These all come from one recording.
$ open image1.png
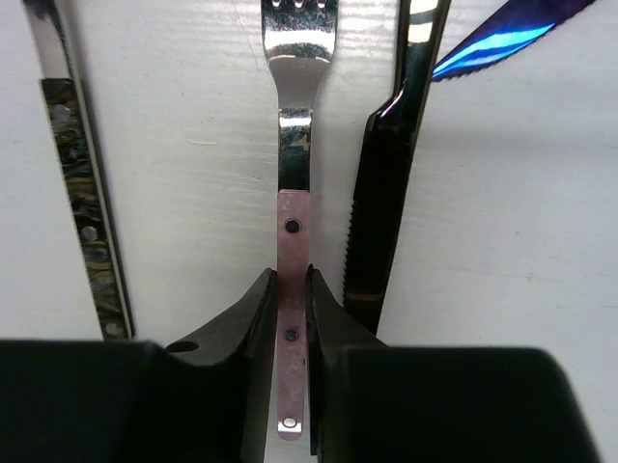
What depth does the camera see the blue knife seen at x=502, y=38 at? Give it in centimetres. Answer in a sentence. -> The camera is separated from the blue knife seen at x=502, y=38 by 12.4 centimeters.
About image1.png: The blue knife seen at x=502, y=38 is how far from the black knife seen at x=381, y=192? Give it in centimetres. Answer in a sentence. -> distance from the black knife seen at x=381, y=192 to the blue knife seen at x=502, y=38 is roughly 6.4 centimeters
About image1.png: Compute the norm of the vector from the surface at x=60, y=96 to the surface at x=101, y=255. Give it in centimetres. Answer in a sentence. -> The surface at x=101, y=255 lies at a distance from the surface at x=60, y=96 of about 6.3 centimeters.
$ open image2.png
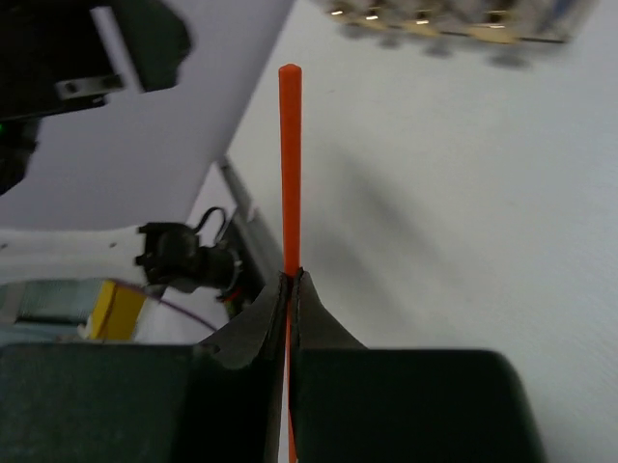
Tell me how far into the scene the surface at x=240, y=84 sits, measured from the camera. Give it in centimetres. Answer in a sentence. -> Measured from the camera, the surface at x=240, y=84 is 73.4 centimeters away.
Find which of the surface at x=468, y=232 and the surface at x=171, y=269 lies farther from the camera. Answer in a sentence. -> From the camera's viewpoint, the farther of the surface at x=468, y=232 and the surface at x=171, y=269 is the surface at x=171, y=269.
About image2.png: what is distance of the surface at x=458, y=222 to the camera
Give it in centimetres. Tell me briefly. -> The surface at x=458, y=222 sits 30.8 centimeters from the camera.
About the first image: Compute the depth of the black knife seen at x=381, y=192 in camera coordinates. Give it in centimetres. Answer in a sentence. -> Along the camera's viewing axis, the black knife seen at x=381, y=192 is 14.3 centimeters out.
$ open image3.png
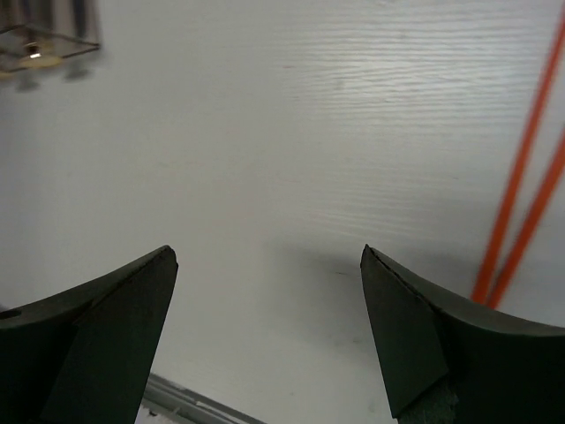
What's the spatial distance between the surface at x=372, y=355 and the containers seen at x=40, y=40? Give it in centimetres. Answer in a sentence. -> The estimated distance from the containers seen at x=40, y=40 to the surface at x=372, y=355 is 36.7 centimeters.
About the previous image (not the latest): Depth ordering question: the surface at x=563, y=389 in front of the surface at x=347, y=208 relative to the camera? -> Yes
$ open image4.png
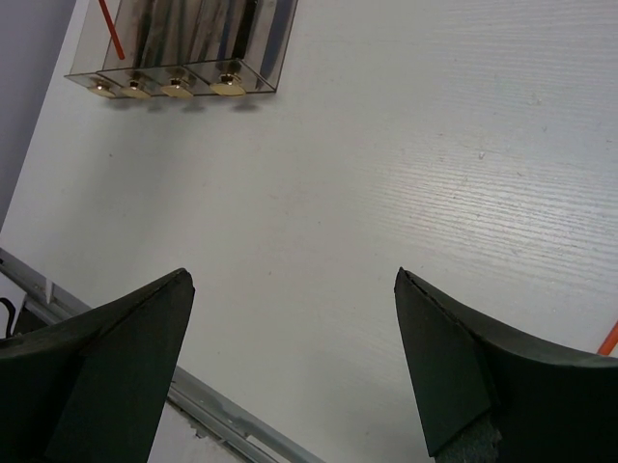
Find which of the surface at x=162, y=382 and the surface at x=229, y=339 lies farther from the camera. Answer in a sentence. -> Of the surface at x=162, y=382 and the surface at x=229, y=339, the more distant from the viewpoint is the surface at x=229, y=339.
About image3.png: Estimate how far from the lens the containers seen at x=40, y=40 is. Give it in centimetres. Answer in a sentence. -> The photo places the containers seen at x=40, y=40 at a depth of 28.5 centimeters.
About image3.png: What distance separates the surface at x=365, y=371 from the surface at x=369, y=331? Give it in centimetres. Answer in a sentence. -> A straight line from the surface at x=365, y=371 to the surface at x=369, y=331 would be 3.3 centimeters long.
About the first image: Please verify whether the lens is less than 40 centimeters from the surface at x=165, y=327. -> Yes
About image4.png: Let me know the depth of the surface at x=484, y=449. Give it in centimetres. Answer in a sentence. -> The camera is separated from the surface at x=484, y=449 by 7.8 centimeters.
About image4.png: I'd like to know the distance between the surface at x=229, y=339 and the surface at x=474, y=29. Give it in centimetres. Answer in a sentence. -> The 3D distance between the surface at x=229, y=339 and the surface at x=474, y=29 comes to 36.8 centimeters.
